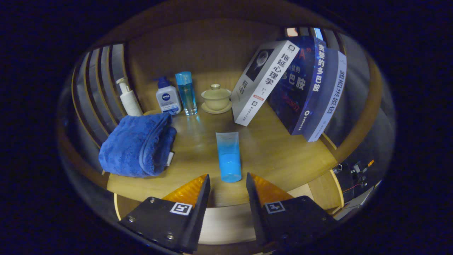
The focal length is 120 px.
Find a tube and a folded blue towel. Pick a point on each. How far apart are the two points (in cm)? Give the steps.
Tube: pixel (228, 156), depth ≈ 16.7 cm
Folded blue towel: pixel (138, 145), depth ≈ 15.1 cm
Offset across the image ≈ 15.2 cm
Depth offset = 16.7 - 15.1 = 1.6 cm
Distance = √(offset across the image² + depth offset²) = √(15.2² + 1.6²) = 15.3 cm
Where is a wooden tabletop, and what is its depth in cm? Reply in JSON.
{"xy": [276, 152], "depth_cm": 21.5}
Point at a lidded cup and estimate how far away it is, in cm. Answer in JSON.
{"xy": [216, 97], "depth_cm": 27.9}
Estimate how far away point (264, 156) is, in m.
0.211
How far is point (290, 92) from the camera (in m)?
0.225
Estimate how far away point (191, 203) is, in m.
0.075
